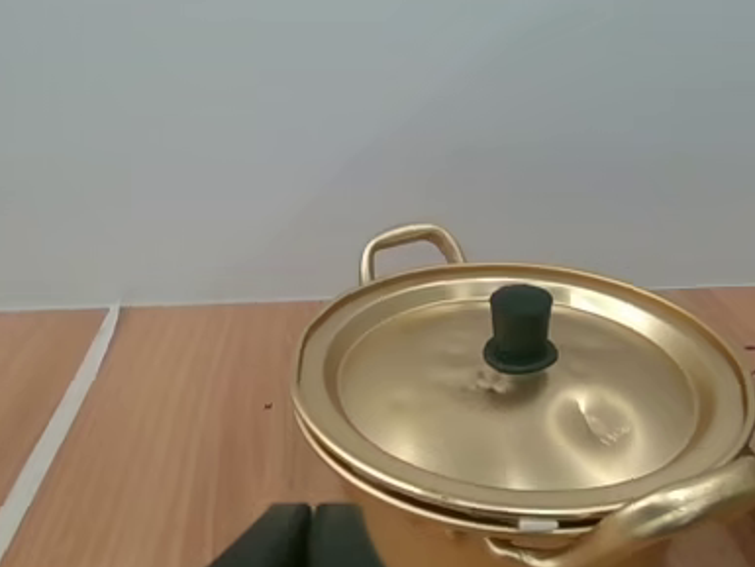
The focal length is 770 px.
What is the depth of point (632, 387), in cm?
27.6
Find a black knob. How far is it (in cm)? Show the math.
Pixel: (520, 348)
Edges: (521, 285), (521, 373)
Apparent size = 373 - 285 = 88 px
Actual size ≈ 3.3 cm
Depth = focal length * actual size / apparent size = 770 * 3.3 / 88 = 28.9 cm
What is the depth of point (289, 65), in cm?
41.9
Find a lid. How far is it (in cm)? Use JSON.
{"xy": [493, 389], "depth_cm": 27.1}
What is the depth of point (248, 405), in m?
0.397
